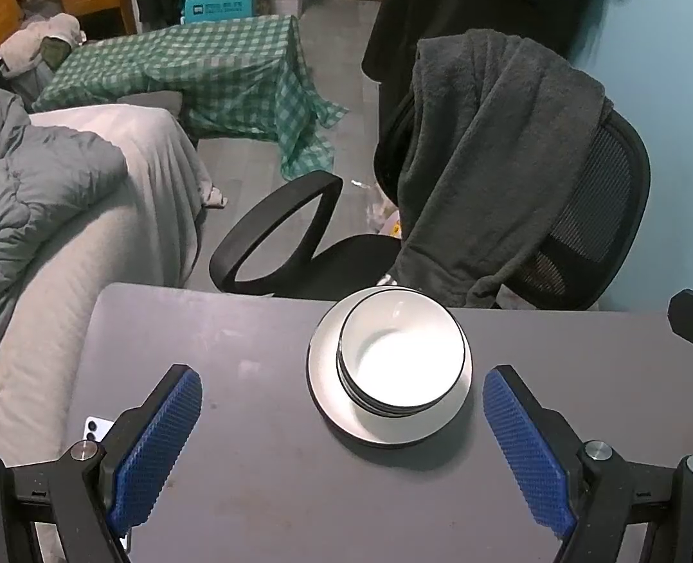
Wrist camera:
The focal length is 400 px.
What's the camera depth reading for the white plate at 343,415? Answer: 0.360 m
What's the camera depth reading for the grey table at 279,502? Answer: 0.356 m
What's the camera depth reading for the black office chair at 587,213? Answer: 0.488 m
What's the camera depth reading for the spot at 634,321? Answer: 0.474 m
